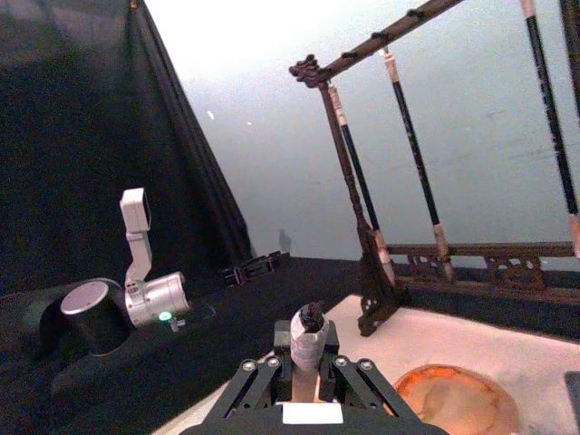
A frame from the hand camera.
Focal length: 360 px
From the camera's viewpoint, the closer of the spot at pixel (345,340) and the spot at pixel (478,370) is the spot at pixel (478,370).
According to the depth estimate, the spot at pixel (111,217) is ninety-five centimetres from the camera.
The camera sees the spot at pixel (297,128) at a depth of seventy-six centimetres.
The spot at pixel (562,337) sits thirty-four centimetres from the camera.
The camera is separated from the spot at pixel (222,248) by one hundred thirteen centimetres.
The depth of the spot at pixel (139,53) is one hundred five centimetres.
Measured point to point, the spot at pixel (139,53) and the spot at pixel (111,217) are fifty centimetres apart.
